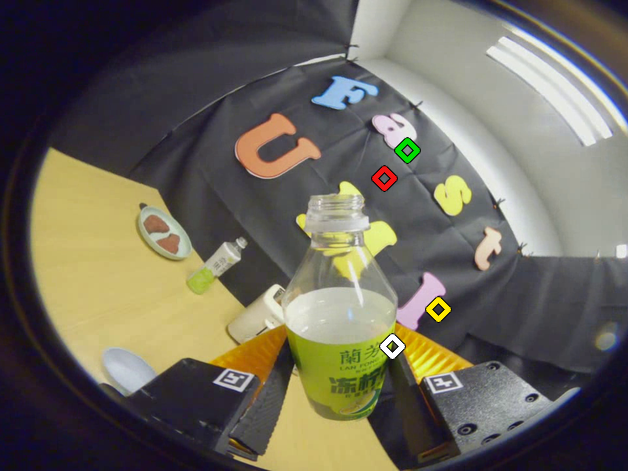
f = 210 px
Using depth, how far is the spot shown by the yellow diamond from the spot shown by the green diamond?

899 mm

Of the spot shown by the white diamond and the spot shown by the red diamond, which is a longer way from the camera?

the spot shown by the red diamond

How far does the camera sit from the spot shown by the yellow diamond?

817 mm

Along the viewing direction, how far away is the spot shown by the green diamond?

865 mm

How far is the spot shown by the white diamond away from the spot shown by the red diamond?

860 mm

